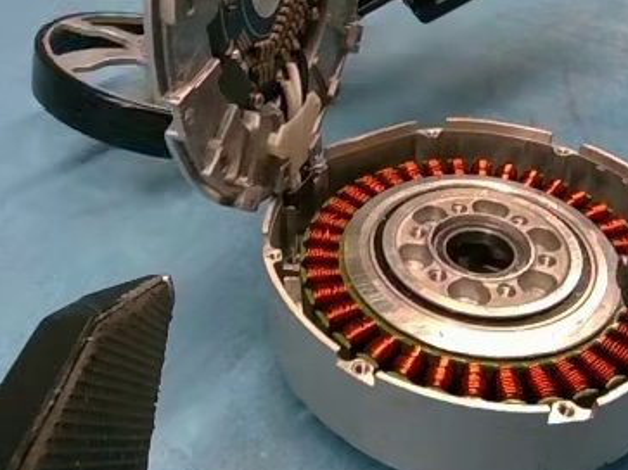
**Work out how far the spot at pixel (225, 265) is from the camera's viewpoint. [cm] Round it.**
Looks like 19 cm.

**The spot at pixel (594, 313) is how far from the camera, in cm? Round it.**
I'd say 13 cm.

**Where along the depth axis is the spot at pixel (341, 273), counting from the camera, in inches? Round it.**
That's 6 in.

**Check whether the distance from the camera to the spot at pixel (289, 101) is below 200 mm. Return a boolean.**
true

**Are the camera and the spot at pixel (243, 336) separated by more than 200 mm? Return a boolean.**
false

